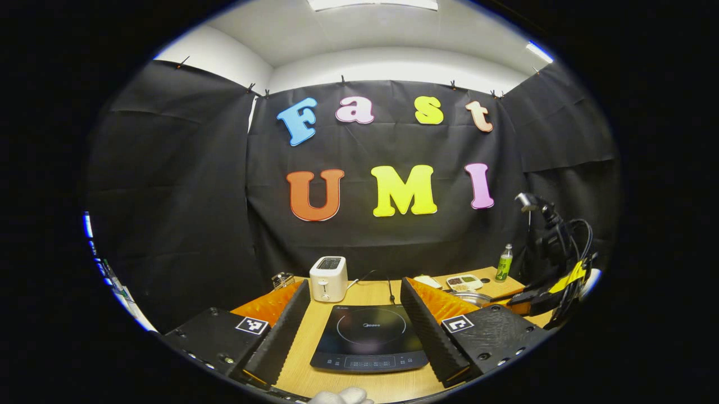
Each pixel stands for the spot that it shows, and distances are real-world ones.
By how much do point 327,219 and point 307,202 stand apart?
0.146 meters

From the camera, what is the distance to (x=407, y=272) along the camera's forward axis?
847 mm

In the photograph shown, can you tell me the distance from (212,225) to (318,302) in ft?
2.070

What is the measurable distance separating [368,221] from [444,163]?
543 millimetres

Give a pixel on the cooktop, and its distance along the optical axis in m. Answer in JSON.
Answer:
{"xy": [368, 336], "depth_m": 0.345}

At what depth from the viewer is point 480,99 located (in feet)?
2.604

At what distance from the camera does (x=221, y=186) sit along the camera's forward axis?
708 mm

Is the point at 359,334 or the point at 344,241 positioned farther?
the point at 344,241

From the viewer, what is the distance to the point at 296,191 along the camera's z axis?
0.909m

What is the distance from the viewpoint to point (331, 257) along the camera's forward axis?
765mm

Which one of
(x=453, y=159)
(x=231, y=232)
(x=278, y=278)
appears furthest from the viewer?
(x=453, y=159)

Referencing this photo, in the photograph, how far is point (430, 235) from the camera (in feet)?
2.786

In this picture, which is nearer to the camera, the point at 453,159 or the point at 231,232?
the point at 231,232

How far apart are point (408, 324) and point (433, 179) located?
2.527 feet

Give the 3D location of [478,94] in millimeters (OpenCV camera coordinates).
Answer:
(851, -880, 791)

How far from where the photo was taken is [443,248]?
839 mm

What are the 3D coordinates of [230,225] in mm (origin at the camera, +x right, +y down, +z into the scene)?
(-651, 121, 745)

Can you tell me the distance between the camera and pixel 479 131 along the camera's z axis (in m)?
0.821
